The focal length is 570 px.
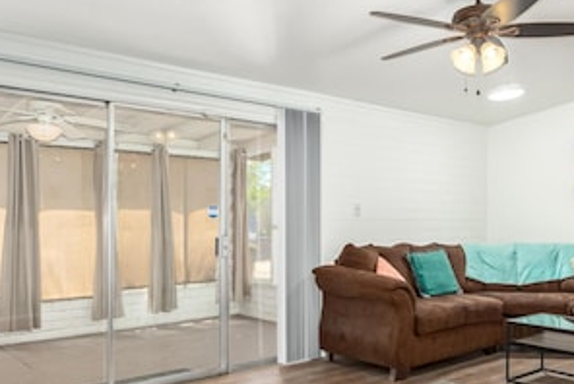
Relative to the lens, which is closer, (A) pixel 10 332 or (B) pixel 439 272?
(A) pixel 10 332

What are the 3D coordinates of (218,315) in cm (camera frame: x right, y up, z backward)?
(-53, -99, -458)

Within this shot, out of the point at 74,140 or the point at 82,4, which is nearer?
the point at 82,4

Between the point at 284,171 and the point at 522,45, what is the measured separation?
7.04 ft

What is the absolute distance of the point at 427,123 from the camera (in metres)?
5.88

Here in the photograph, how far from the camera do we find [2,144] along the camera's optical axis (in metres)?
3.88

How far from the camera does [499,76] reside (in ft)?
16.3

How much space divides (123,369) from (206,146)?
70.5 inches

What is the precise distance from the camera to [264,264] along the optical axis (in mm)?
4941

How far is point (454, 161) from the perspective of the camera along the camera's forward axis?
6156 millimetres

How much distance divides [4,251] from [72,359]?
93 cm

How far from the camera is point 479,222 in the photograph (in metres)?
6.44

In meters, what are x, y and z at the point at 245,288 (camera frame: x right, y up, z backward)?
(-0.34, -0.83, -4.86)

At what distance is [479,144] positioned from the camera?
21.1 ft

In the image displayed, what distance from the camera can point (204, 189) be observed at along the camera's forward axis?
15.2 feet

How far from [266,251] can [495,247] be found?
2384 millimetres

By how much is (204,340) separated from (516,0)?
11.1ft

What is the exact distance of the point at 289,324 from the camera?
474cm

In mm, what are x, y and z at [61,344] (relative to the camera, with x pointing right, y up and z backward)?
(-1597, -1100, -4203)

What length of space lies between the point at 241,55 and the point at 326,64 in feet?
2.24

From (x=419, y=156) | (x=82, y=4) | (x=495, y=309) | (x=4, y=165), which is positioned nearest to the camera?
(x=82, y=4)

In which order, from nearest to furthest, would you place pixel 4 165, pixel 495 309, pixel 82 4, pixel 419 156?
1. pixel 82 4
2. pixel 4 165
3. pixel 495 309
4. pixel 419 156

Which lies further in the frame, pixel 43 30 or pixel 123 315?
pixel 123 315
